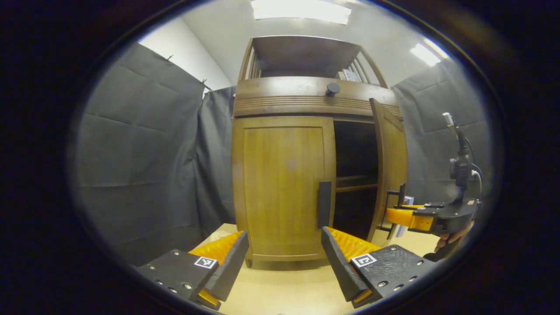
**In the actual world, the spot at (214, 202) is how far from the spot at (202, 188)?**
16.9 cm

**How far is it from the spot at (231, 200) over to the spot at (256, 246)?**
77.3 cm

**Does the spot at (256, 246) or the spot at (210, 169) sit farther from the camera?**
The spot at (210, 169)

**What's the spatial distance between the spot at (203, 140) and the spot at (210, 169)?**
30.7 cm

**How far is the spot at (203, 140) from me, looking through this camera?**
108.9 cm

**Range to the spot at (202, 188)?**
103.0 cm

